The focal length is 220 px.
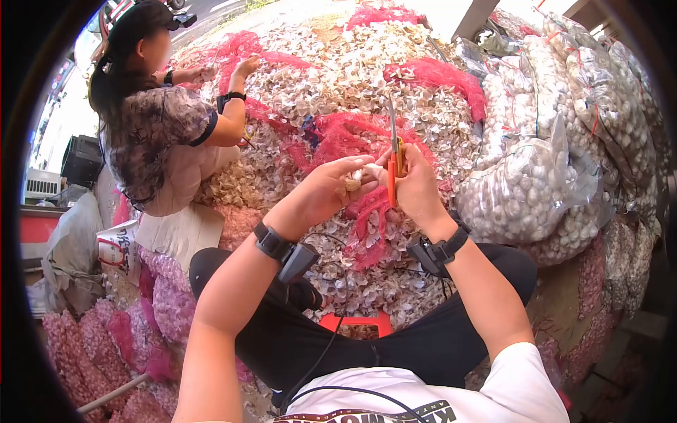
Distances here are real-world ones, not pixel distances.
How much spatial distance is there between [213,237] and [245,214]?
0.492 ft

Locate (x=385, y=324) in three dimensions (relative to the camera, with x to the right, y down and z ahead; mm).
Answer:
(131, 373, 751)

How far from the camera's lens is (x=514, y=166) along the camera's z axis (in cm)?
44.6

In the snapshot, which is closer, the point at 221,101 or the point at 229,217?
the point at 221,101

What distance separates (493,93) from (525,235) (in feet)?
2.37

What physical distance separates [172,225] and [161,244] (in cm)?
10.1

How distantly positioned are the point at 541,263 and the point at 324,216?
0.90 metres

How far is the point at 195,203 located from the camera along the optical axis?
27.81 inches

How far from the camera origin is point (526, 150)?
427mm

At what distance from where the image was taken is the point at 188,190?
586mm

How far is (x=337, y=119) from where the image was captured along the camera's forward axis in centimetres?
67.7

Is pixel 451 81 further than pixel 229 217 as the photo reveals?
Yes

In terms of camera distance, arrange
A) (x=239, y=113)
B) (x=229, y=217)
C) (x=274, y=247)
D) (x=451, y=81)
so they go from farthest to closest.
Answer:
(x=451, y=81), (x=229, y=217), (x=239, y=113), (x=274, y=247)

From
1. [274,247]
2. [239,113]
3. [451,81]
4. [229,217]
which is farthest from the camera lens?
[451,81]

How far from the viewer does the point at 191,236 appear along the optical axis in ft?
2.28

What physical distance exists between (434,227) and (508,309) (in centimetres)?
18.3

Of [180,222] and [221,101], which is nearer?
[221,101]

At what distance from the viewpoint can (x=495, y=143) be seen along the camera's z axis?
72.2 centimetres

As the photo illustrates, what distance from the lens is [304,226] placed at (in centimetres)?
32.7

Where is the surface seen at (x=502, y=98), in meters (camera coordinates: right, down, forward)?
(0.702, -0.589, 0.697)

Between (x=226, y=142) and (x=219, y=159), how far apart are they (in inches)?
6.89

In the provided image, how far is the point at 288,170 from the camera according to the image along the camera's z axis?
790 millimetres

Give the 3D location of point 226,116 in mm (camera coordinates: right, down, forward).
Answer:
(-370, -324, 508)
